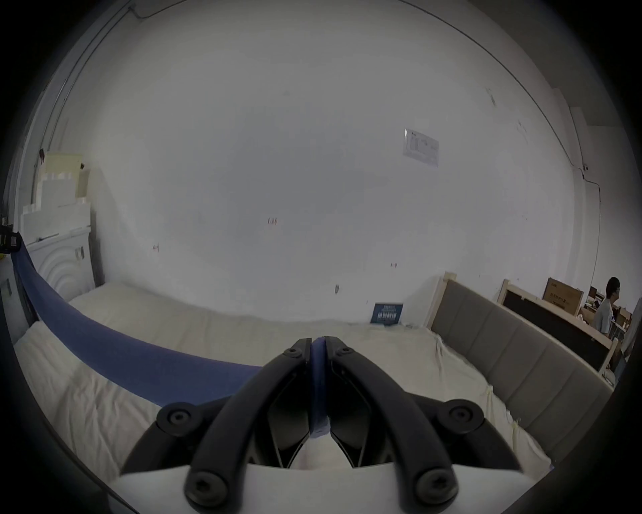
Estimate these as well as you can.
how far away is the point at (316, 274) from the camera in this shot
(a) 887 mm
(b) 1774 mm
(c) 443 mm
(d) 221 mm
(a) 887 mm
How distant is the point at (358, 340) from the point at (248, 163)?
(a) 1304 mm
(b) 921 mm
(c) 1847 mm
(b) 921 mm
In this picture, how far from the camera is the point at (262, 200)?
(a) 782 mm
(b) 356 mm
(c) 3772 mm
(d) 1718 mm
(a) 782 mm
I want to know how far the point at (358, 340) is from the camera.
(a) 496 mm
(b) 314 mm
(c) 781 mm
(c) 781 mm
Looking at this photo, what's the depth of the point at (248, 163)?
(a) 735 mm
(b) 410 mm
(a) 735 mm
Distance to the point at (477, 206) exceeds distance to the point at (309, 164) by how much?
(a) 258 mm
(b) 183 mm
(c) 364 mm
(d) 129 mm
(d) 129 mm
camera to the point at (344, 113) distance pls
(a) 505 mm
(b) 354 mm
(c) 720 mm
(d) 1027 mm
(c) 720 mm
